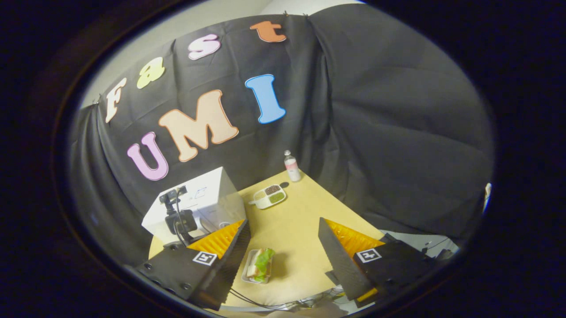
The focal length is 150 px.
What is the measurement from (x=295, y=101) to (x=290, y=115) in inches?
3.99

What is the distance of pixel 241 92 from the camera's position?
0.61 m

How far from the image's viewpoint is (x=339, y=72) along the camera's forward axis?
0.60 m

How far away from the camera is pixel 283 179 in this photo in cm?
80.6

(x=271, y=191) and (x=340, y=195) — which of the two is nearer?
(x=271, y=191)

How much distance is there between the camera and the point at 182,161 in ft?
2.06

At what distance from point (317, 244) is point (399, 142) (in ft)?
2.10

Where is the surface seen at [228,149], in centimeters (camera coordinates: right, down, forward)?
(-28.4, -8.4, 70.8)

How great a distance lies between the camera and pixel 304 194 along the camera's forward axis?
0.63 m

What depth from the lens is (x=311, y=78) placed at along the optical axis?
26.78 inches

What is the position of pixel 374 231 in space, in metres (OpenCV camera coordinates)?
(0.302, 0.255, 0.341)

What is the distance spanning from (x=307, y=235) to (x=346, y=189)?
30.52 inches

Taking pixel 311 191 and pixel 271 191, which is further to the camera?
pixel 271 191

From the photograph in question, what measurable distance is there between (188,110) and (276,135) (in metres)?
0.51

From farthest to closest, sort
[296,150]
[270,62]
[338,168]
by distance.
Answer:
[338,168] → [296,150] → [270,62]

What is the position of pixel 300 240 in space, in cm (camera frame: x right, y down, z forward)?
(6.0, 30.3, 42.1)

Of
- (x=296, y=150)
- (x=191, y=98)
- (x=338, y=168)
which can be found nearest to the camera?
(x=191, y=98)

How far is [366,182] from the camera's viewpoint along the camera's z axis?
85.1 centimetres

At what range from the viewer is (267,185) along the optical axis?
79.2 cm

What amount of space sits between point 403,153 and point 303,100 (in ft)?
2.10

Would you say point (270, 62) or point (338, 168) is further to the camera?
point (338, 168)

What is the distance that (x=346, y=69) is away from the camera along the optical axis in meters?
0.55

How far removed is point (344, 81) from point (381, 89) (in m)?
0.23
